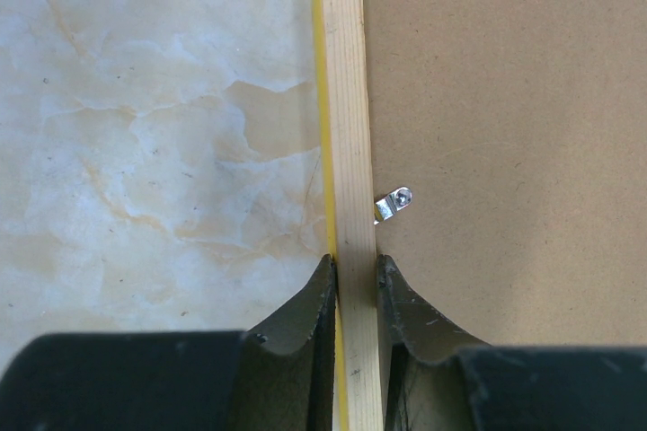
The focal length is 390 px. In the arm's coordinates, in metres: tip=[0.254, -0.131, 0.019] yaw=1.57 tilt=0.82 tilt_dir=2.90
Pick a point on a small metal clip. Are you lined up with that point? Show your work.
Small metal clip: pixel (396, 201)
Where the gripper would land, going straight down: (359, 265)
Error right in the image ≈ 0.017 m
Error up in the image ≈ 0.025 m
Image right, in the arm's axes = (cos(yaw), sin(yaw)) = (cos(1.57), sin(1.57)) = (0.001, 1.000)
Image up, in the arm's axes = (-sin(yaw), cos(yaw)) = (-1.000, 0.001)
Move = error right × image right + error up × image up = 0.017 × (0.001, 1.000) + 0.025 × (-1.000, 0.001) = (-0.025, 0.017) m
Goal = tip + move = (0.254, -0.131) + (-0.025, 0.017) = (0.229, -0.114) m
Distance to move = √((-0.025)² + 0.017²) = 0.030 m
Lined up (within 0.02 m)? 0.030 ≥ 0.02, so no
